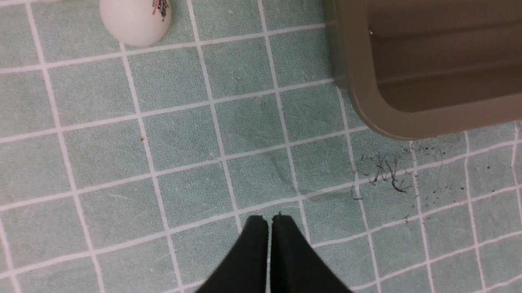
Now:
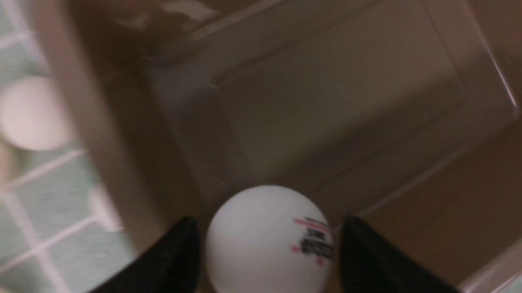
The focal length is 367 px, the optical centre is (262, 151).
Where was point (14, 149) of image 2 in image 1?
out of view
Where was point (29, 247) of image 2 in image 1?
out of view
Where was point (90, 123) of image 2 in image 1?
out of view
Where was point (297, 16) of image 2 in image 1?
out of view
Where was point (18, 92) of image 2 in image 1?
out of view
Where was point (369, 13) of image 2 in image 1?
out of view
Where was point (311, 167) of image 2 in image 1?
[409, 15]
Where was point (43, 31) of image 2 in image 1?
out of view
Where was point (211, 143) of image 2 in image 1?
out of view
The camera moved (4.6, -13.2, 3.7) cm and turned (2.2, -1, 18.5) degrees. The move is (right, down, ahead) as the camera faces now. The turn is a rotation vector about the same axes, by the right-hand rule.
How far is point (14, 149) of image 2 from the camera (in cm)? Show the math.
Same point in image 1: out of view, so can't triangulate
Depth ≈ 20.8 cm
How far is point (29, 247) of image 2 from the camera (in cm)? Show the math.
Same point in image 1: out of view, so can't triangulate
Depth ≈ 20.4 cm
